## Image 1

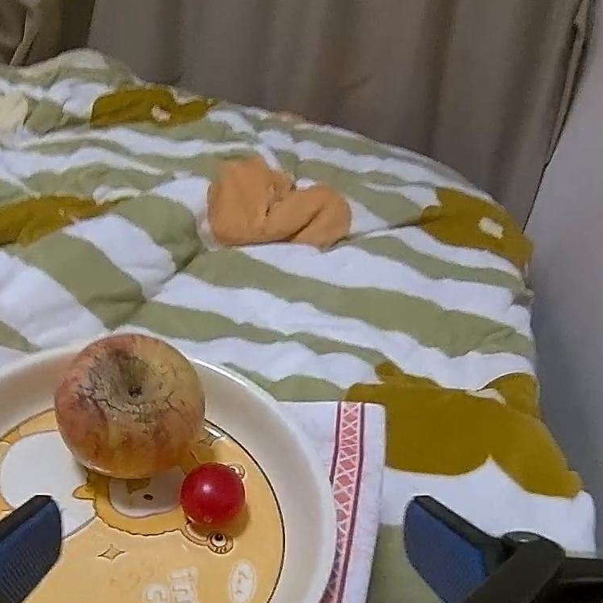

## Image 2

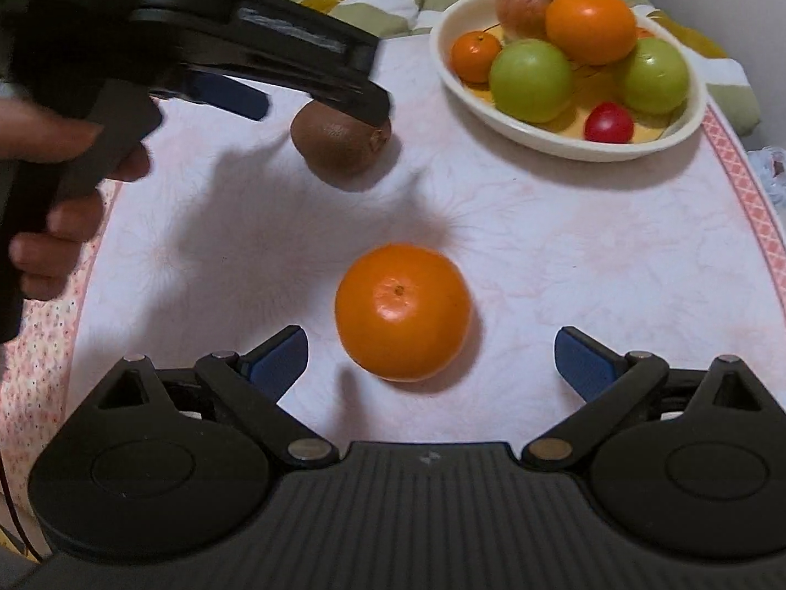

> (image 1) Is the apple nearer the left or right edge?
left
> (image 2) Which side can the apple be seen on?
right
